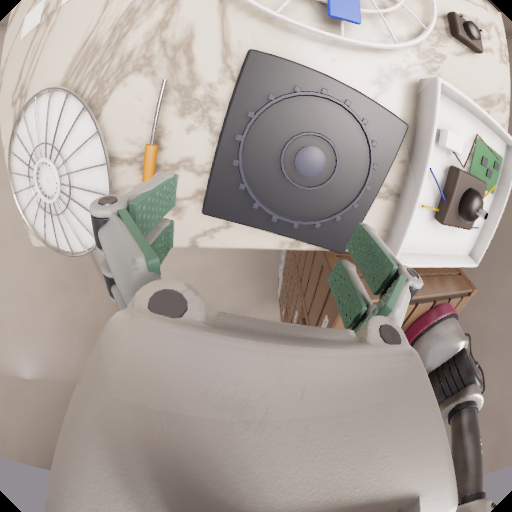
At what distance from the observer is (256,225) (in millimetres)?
364

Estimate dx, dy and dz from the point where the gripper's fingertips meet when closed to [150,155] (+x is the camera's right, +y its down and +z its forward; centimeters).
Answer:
(-17.3, -14.6, 15.0)

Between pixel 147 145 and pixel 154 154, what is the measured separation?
2.0 cm

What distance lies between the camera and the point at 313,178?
31.2cm

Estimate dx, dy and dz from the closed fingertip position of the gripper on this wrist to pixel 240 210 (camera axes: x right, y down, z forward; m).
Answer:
(-0.031, -0.063, 0.219)

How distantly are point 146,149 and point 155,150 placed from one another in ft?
0.050

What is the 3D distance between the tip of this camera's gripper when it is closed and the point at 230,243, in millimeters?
279

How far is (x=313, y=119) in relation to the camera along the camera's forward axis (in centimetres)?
25.6

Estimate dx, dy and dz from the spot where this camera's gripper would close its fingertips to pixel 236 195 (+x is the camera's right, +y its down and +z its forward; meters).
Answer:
(-0.036, -0.085, 0.203)

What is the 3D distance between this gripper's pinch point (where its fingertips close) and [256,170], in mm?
214

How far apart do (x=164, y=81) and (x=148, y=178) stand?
16.4 centimetres

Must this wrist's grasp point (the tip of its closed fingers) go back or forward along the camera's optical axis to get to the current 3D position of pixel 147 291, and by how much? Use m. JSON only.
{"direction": "back", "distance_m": 0.089}

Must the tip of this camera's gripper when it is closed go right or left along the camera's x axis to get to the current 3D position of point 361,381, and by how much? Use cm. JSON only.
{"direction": "right", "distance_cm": 1.6}

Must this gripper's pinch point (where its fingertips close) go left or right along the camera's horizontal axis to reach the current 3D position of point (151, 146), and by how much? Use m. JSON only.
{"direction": "left", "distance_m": 0.169}

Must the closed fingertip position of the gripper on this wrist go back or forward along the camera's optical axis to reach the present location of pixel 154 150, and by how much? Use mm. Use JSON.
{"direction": "forward", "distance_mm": 149}

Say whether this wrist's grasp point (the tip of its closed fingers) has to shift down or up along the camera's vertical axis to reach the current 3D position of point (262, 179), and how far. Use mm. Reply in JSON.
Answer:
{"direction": "up", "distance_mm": 106}

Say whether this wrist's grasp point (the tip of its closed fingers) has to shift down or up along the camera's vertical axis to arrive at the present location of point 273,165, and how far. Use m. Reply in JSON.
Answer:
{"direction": "up", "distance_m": 0.125}

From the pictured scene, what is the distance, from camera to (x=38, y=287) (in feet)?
2.548

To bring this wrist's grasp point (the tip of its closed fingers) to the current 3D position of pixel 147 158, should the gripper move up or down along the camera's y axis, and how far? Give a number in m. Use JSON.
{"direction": "up", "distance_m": 0.142}

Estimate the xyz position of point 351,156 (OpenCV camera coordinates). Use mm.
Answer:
(153, -160, 286)
